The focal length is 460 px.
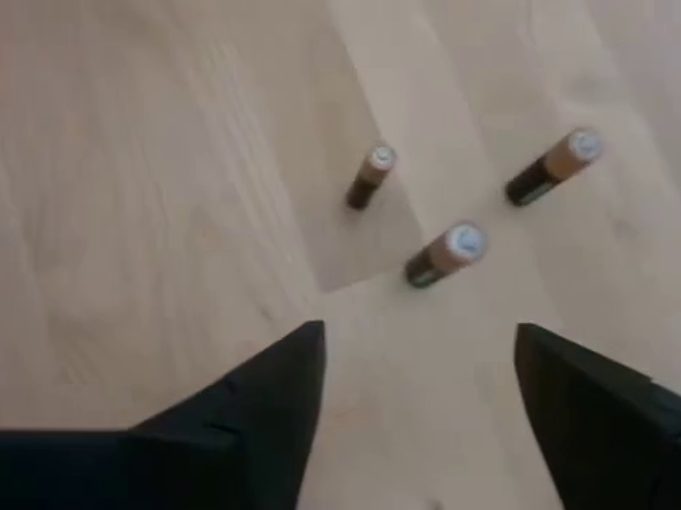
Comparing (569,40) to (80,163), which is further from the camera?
(569,40)

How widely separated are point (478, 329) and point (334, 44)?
137mm

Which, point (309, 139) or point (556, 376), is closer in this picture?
point (556, 376)

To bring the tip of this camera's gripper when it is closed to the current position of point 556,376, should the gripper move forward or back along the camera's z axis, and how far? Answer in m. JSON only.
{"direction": "back", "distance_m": 0.025}

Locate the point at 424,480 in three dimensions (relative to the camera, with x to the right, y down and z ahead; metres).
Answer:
(0.031, 0.082, 0.165)

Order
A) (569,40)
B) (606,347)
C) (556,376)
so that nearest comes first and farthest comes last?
(556,376), (606,347), (569,40)

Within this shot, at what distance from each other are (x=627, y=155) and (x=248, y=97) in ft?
0.591

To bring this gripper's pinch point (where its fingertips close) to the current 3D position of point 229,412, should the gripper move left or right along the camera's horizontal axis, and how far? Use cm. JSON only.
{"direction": "left", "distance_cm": 3.6}

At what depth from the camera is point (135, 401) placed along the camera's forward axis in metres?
0.159

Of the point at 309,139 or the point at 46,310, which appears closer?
the point at 46,310

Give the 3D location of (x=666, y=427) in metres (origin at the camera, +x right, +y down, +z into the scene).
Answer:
(0.043, 0.023, 0.057)

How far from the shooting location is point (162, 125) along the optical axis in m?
0.184

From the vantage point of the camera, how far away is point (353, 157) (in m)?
0.192

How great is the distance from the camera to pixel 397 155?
196mm

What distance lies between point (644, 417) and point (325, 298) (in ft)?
0.413

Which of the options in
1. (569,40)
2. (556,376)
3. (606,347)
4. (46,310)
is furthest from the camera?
(569,40)

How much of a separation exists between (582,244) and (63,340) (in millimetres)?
207

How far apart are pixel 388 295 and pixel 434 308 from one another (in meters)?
0.020

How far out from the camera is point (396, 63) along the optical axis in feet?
0.678

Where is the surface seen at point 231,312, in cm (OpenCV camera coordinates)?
(-3.9, 2.1, 17.0)

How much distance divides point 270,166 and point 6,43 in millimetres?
106

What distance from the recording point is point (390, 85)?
8.01 inches

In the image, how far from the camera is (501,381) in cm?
17.8

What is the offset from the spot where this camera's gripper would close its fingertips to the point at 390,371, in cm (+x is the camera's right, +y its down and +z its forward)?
(-0.1, 2.4, 6.5)

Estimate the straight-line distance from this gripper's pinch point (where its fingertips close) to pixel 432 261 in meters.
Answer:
0.049

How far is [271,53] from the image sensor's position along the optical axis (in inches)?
7.82

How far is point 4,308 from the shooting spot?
16.0 centimetres
